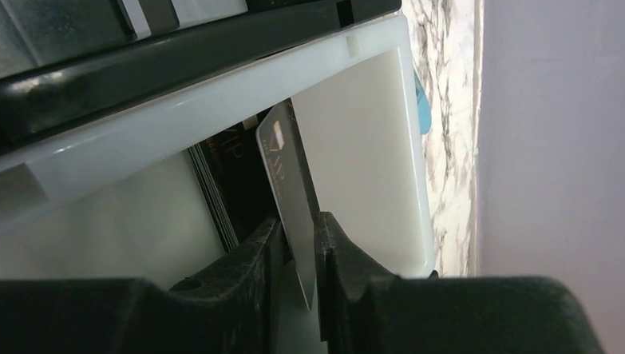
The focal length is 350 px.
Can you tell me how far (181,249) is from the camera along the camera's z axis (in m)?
0.155

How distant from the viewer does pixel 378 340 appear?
3.4 centimetres

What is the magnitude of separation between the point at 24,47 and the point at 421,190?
15.0cm

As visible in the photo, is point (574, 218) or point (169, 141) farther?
point (574, 218)

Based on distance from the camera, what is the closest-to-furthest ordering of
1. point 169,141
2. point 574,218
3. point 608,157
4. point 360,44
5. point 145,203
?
point 169,141
point 360,44
point 145,203
point 608,157
point 574,218

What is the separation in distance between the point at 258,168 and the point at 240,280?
0.306ft

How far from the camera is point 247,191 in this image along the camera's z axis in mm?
160

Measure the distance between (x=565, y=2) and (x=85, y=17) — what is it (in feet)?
1.419

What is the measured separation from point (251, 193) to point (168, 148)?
9.5cm

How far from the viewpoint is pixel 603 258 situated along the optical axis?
39.3cm

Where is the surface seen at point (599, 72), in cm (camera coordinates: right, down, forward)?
(29.6, -10.8, 34.9)

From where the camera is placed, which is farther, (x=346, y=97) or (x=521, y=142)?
(x=521, y=142)

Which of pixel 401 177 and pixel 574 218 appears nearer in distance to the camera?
pixel 401 177

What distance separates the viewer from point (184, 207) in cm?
15.3

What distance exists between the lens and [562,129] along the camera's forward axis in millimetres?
385

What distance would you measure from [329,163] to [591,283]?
16.84 inches

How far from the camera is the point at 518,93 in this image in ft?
1.326

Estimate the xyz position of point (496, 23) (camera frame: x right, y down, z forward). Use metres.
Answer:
(0.215, -0.179, 0.398)

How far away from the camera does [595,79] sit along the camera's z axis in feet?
1.157

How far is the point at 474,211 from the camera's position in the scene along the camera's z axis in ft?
1.479

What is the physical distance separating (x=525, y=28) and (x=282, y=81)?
0.410 meters

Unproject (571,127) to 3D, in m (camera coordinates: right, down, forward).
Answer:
(0.289, -0.055, 0.379)

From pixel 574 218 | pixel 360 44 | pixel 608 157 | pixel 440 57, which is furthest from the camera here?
pixel 574 218
